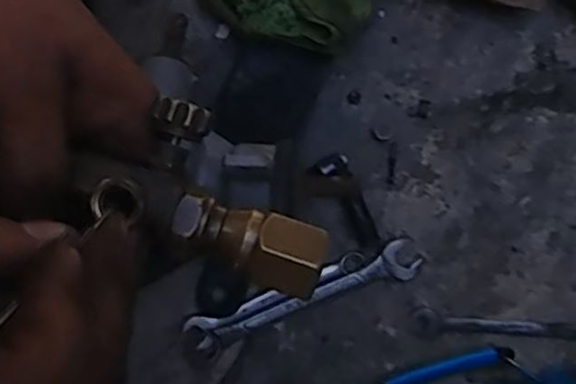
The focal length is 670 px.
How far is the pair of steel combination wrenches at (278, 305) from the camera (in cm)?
56.5
